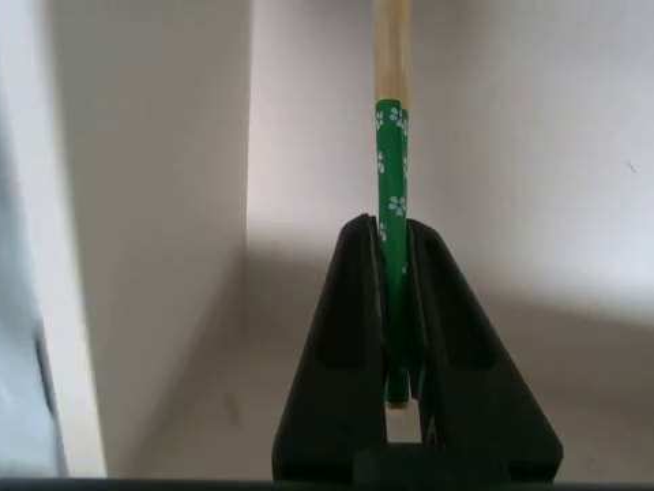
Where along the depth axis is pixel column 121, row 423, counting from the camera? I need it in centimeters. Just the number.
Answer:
20.3
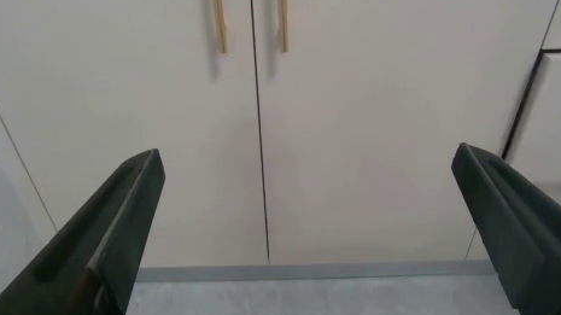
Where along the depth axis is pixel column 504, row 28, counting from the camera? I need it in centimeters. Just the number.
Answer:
53.9
